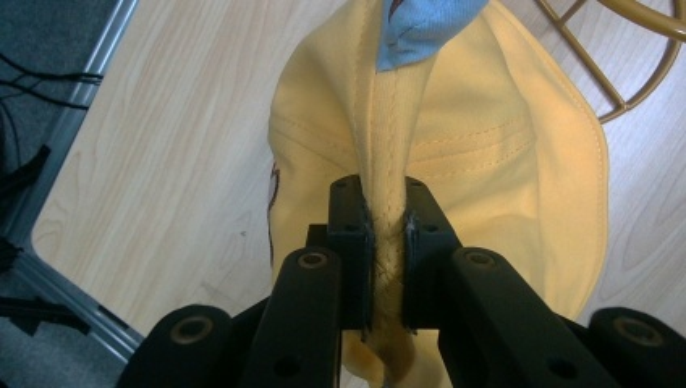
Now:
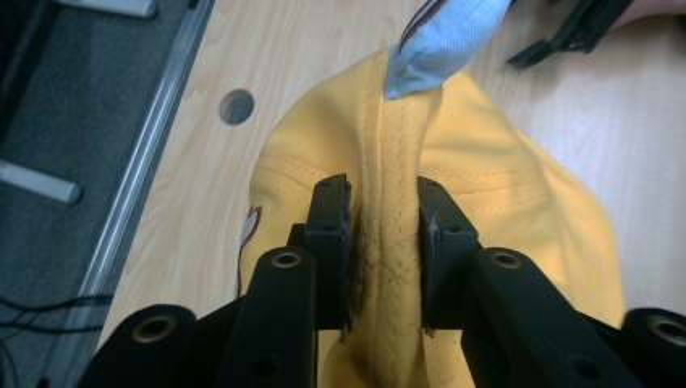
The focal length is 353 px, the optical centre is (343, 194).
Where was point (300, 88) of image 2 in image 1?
out of view
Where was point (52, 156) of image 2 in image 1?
out of view
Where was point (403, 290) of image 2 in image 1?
moved
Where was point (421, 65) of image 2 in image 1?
moved
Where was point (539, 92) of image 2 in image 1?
out of view
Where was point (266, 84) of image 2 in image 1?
out of view
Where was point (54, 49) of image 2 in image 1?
out of view
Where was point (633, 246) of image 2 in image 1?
out of view
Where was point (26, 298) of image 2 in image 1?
[27, 60]
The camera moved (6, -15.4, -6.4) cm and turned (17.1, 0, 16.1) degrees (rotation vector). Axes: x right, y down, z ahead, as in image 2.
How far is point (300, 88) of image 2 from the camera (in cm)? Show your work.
Same point in image 1: out of view, so can't triangulate
Estimated depth ≈ 43.2 cm
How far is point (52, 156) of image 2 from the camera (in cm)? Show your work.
Same point in image 1: out of view, so can't triangulate
Estimated depth ≈ 130.8 cm
